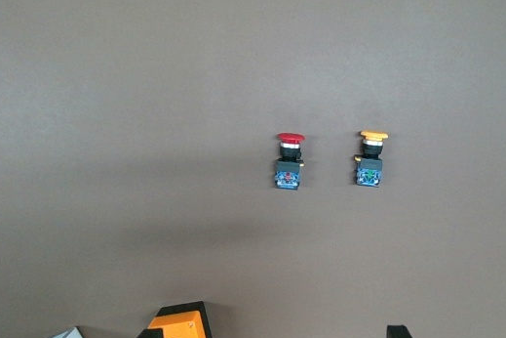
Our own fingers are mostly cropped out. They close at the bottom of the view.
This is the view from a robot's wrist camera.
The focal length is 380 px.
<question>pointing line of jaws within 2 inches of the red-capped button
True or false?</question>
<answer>false</answer>
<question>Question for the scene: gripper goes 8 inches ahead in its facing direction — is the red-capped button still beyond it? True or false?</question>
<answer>true</answer>
